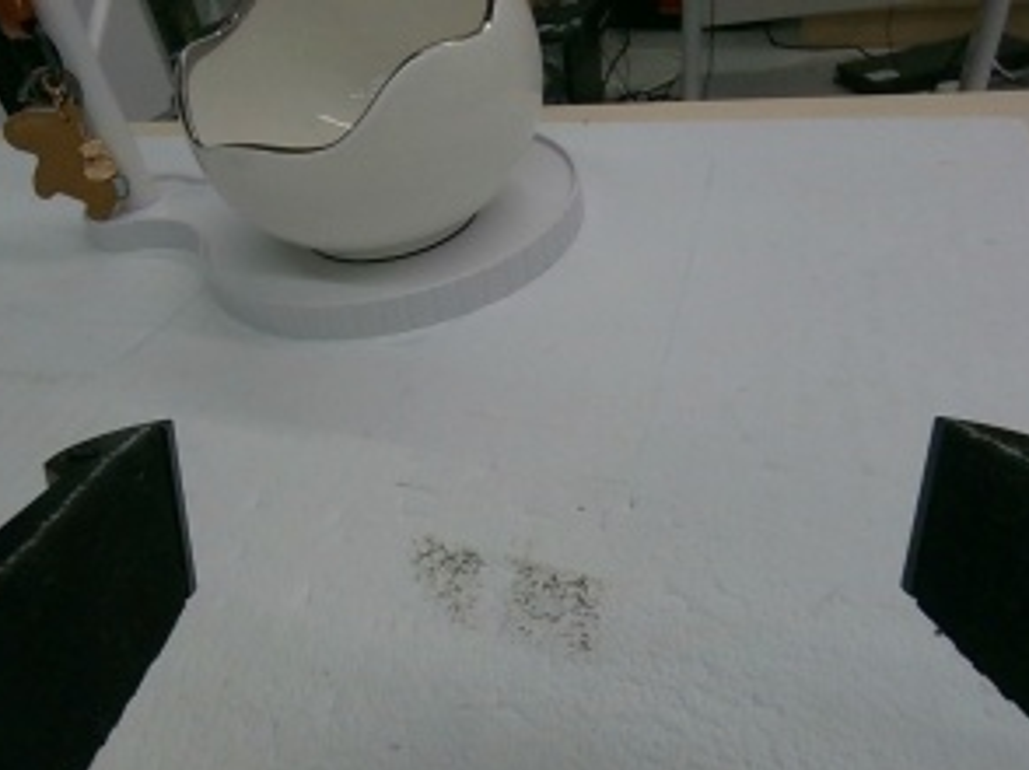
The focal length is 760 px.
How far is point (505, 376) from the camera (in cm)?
25.0
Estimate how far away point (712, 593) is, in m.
0.177
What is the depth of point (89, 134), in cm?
35.7
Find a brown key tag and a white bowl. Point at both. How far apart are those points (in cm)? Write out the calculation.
Brown key tag: at (75, 169), depth ≈ 35.7 cm
White bowl: at (320, 78), depth ≈ 32.5 cm
Offset across the image ≈ 12.5 cm
Depth offset = 35.7 - 32.5 = 3.2 cm
Distance = sqrt(offset across the image^2 + depth offset^2) = sqrt(12.5^2 + 3.2^2) = 12.9 cm
